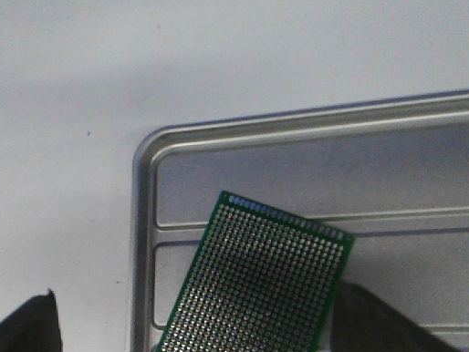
(1) Moving forward 3 cm along where it's aimed, does the hand stay short of the circuit board at pixel column 255, row 306? Reply YES or NO.
Solution: YES
